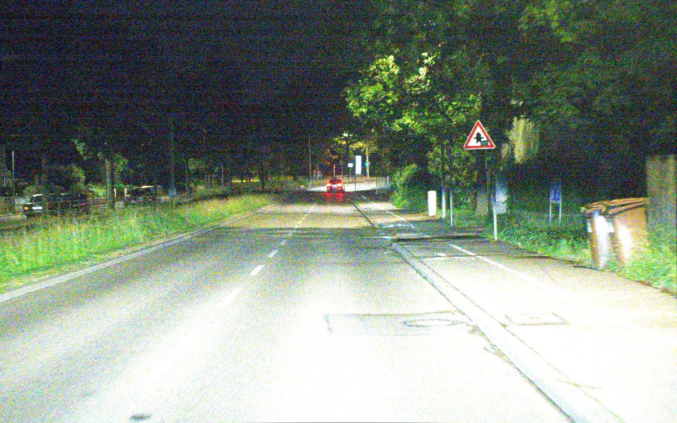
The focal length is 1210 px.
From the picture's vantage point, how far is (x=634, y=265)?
18.3 m

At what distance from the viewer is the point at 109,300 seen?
1702 cm

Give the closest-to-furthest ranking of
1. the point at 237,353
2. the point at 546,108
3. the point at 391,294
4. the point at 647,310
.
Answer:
the point at 237,353 < the point at 647,310 < the point at 391,294 < the point at 546,108

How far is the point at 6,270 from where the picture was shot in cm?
1853

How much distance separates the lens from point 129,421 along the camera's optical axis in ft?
26.3

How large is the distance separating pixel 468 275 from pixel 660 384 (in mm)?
11587

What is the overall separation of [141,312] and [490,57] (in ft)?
43.2

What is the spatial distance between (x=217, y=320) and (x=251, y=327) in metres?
0.85

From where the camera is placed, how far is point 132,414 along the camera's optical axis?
8253mm

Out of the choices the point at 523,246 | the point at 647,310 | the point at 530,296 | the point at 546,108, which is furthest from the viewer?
the point at 523,246

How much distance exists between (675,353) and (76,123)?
59081 mm

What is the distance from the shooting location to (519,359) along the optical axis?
1066 cm

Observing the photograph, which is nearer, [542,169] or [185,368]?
[185,368]

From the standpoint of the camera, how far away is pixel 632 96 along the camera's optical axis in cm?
2569

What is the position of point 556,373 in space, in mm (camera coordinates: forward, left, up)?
(9393, -1710, -1281)

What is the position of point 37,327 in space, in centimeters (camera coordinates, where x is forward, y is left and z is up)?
(1352, 334, -134)

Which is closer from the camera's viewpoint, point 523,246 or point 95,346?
point 95,346

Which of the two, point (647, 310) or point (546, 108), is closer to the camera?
point (647, 310)

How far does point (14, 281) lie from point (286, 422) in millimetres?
11401

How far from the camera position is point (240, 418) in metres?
8.06

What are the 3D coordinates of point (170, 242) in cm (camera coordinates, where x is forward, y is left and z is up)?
(3326, 457, -96)

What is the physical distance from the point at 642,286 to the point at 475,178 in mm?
37453

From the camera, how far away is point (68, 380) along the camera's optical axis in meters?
9.77
